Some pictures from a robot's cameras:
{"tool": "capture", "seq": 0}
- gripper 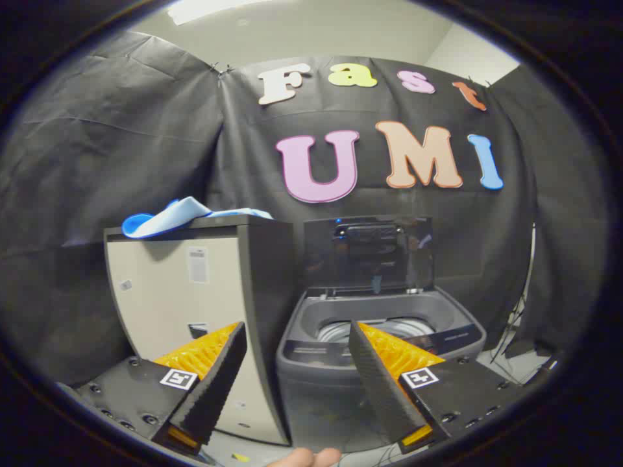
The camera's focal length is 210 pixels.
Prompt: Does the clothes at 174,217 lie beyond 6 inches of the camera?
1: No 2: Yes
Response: 2

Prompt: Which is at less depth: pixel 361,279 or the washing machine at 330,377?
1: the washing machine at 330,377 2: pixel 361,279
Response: 1

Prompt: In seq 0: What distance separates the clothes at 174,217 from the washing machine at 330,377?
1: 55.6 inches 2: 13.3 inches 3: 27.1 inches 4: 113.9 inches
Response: 2

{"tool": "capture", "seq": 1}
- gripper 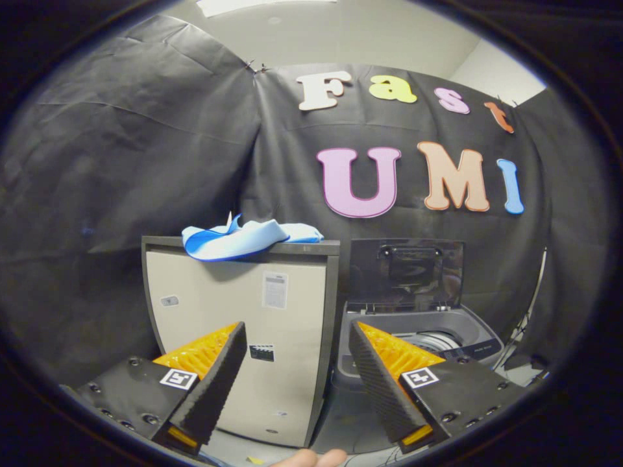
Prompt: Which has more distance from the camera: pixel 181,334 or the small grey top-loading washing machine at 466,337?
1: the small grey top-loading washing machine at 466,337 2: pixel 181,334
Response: 1

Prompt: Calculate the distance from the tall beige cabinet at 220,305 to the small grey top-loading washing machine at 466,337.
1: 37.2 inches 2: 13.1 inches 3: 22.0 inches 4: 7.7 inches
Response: 3

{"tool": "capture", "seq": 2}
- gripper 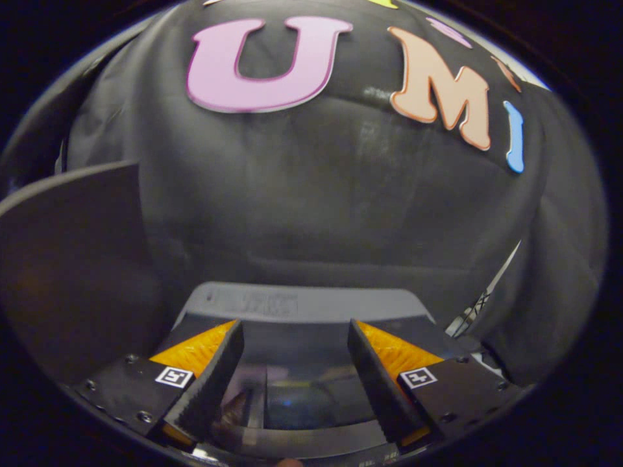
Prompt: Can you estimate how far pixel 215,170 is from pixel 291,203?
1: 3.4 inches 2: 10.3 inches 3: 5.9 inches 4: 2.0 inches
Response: 3

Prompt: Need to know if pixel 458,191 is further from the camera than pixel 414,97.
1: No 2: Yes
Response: 2

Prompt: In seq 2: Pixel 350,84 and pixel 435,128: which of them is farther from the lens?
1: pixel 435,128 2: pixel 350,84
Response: 1

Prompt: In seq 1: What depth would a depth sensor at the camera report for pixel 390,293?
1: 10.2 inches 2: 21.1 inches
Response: 2

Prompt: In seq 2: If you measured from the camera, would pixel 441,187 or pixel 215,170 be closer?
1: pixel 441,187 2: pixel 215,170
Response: 2

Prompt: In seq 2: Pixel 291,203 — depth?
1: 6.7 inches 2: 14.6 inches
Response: 2

